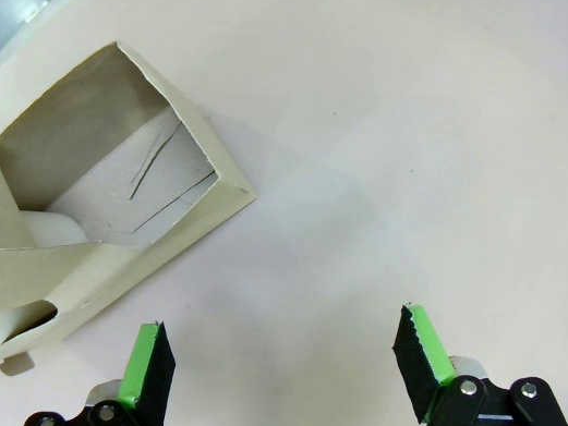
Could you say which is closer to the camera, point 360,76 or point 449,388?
point 449,388

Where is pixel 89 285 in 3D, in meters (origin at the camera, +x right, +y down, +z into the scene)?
(-0.095, 0.036, 0.176)

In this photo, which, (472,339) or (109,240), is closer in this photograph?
(472,339)

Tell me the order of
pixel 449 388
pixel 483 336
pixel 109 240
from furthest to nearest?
pixel 109 240
pixel 483 336
pixel 449 388

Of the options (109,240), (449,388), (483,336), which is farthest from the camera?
(109,240)

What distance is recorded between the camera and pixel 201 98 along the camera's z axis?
254 millimetres

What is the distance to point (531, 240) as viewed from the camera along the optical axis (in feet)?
0.74

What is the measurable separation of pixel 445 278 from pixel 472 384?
15.0cm

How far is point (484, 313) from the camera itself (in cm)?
22.5

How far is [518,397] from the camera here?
0.270 ft

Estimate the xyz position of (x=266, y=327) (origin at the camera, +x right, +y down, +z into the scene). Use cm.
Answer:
(-1.0, 7.0, 23.6)

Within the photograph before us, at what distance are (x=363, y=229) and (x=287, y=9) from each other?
0.16 m

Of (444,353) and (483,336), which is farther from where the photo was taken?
(483,336)

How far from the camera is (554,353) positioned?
21.7cm

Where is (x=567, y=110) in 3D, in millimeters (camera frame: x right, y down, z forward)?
(208, -76, 231)

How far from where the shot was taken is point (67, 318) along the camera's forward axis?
195 mm

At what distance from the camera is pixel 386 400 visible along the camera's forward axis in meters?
0.23

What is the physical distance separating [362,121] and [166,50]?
0.15 m

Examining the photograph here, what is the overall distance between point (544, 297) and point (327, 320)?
0.492 feet

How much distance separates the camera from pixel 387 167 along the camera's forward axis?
9.42 inches

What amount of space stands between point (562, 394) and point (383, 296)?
163mm

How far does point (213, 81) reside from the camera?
255 mm

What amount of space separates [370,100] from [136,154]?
15.9 centimetres
